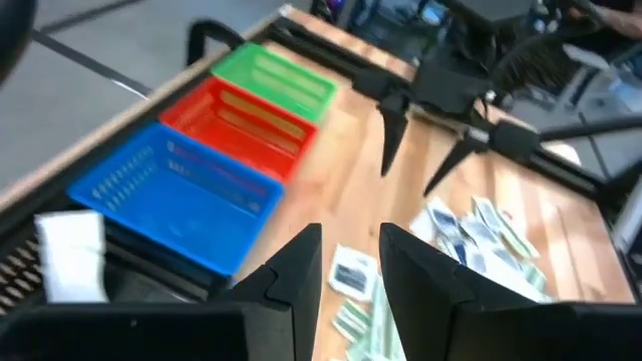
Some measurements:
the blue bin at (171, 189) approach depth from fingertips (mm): 237
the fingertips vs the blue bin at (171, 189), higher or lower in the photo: lower
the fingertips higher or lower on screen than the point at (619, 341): higher
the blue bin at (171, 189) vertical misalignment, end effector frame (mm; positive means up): -72
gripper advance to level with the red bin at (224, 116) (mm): 350
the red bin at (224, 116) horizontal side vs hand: left
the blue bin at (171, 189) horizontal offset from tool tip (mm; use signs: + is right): -179
